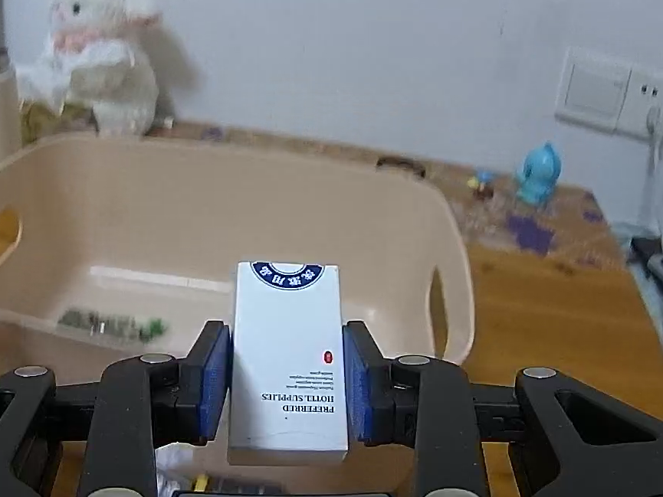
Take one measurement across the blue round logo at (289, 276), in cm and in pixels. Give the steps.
Real size ≈ 1.6 cm
Opposite edges: (256, 274), (317, 278)
Size in pixels = √((317 − 256)² + (278 − 274)²) = 61 px
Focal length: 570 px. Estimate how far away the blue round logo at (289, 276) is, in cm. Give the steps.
Distance = focal length × real size / size in pixels = 570 × 1.6 / 61 = 15.0 cm
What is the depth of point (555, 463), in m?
0.064
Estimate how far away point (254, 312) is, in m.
0.140
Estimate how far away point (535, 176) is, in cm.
61.8
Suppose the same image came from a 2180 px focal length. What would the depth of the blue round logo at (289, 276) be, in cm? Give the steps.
Distance = focal length × real size / size in pixels = 2180 × 1.6 / 61 = 57.2 cm
